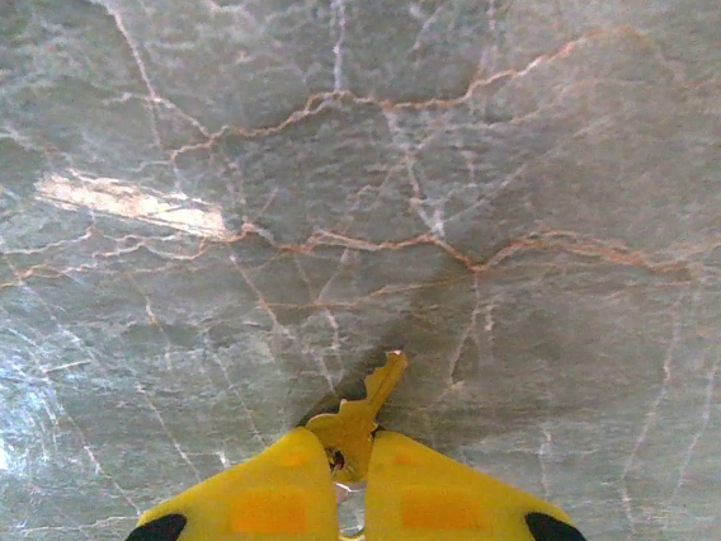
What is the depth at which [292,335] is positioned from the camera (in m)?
0.079

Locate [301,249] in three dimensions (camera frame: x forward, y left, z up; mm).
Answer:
(71, 8, 3)

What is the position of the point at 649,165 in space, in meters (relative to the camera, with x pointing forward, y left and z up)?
(0.063, -0.037, 0.013)

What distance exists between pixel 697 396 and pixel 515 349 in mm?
33

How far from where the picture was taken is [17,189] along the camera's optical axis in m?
0.067

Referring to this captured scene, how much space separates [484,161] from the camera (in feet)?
0.208

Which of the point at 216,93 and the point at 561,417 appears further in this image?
the point at 561,417

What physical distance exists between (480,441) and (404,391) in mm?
19

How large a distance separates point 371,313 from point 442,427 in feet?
0.094

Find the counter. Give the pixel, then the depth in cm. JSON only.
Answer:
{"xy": [475, 136], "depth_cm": 6.2}

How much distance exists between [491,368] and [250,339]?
4.0 cm

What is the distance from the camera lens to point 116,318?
0.258 ft

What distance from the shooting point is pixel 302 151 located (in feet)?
0.208

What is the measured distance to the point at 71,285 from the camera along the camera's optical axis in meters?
0.076

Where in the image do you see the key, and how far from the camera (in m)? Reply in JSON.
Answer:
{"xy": [371, 400], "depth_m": 0.086}

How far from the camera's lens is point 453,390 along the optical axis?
0.085 metres

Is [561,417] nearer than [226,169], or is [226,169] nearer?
[226,169]

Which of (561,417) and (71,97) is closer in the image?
(71,97)

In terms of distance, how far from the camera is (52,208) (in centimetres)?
6.9
